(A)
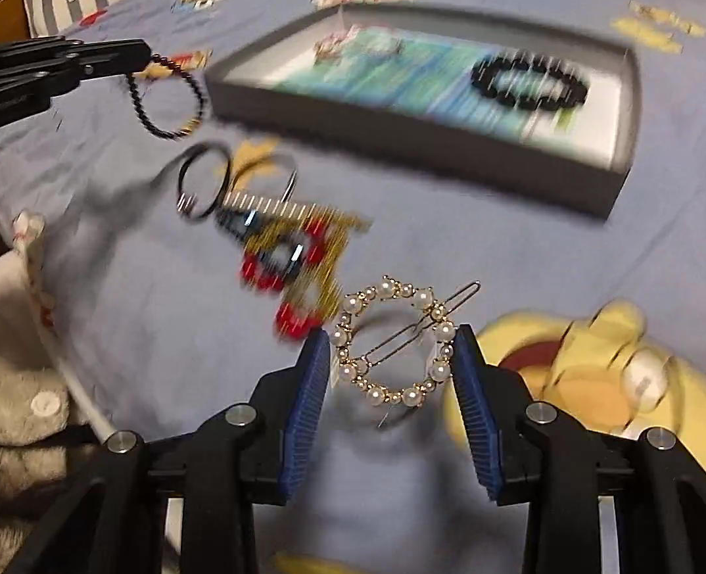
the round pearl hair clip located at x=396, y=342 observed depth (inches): 7
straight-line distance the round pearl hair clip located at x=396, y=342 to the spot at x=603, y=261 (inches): 4
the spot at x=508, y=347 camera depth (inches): 6
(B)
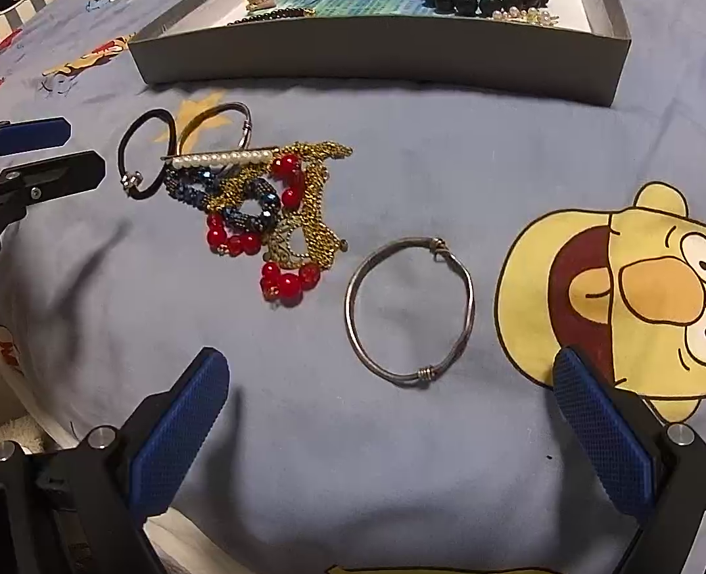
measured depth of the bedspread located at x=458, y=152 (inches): 6
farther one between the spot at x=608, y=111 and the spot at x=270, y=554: spot at x=608, y=111
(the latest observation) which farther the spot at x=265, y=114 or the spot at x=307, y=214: spot at x=265, y=114
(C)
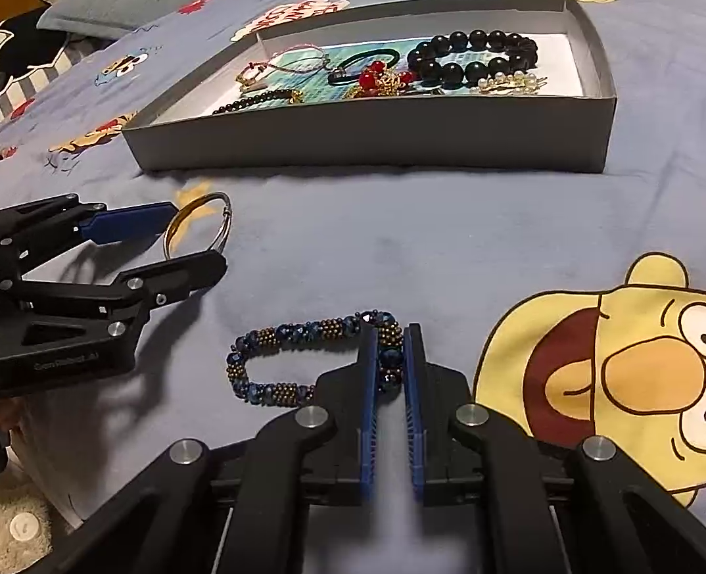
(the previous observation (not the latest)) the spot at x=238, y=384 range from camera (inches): 5
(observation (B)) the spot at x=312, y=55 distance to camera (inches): 7
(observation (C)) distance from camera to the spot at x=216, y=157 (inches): 9
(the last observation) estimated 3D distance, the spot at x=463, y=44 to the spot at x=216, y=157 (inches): 8
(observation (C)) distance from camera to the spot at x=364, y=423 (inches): 3
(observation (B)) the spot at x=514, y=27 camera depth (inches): 5
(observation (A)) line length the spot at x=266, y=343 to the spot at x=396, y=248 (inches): 3
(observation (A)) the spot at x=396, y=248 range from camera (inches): 8
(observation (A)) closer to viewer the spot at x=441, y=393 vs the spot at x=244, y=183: spot at x=441, y=393
